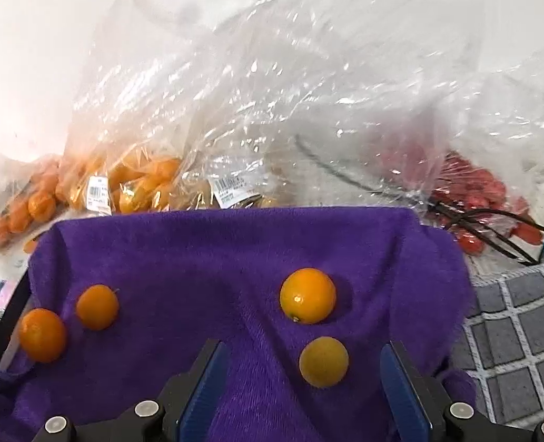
estimated 3D distance, the kumquat at 324,361 to the checked cloth at 535,326 ... 15.2 centimetres
line length pixel 181,85 to the rounder citrus at 308,295 ... 22.7 centimetres
which nearer the kumquat at 324,361 or the rounder citrus at 308,295 ... The kumquat
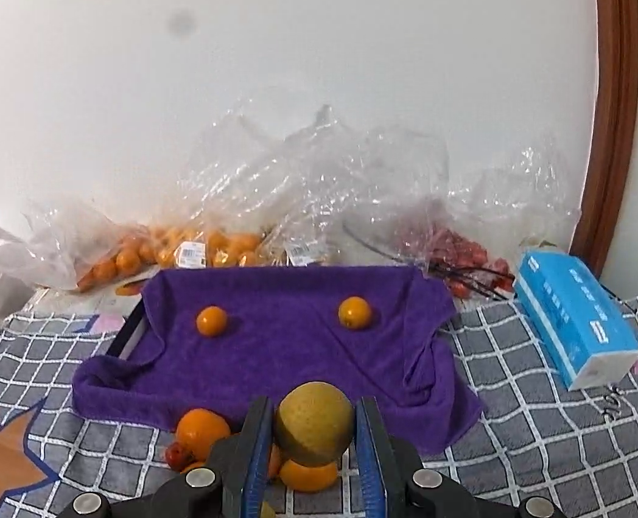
estimated 3D distance, pixel 184,500 to pixel 113,103 ... 61.0 centimetres
line length the yellow-green fruit at 315,431 to pixel 156,185 ... 56.8 centimetres
which nearer pixel 552,69 or the yellow-green fruit at 315,431 ... The yellow-green fruit at 315,431
